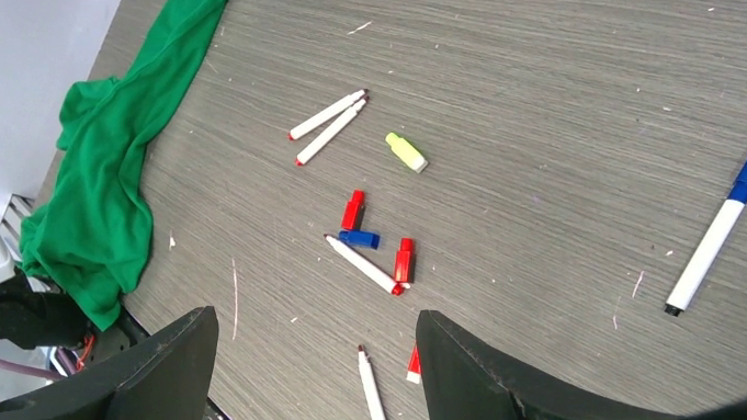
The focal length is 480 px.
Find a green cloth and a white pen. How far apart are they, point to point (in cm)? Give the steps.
Green cloth: at (85, 239), depth: about 52.4 cm
White pen: at (347, 101), depth: about 41.5 cm
Gap across the image: about 30.8 cm
Depth gap = 52.4 - 41.5 = 10.9 cm
Distance = sqrt(gap across the image^2 + depth gap^2) = sqrt(30.8^2 + 10.9^2) = 32.7 cm
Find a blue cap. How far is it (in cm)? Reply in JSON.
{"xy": [357, 238], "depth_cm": 38.1}
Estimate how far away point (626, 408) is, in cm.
7.3
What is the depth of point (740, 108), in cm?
27.2
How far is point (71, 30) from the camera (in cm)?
68.8
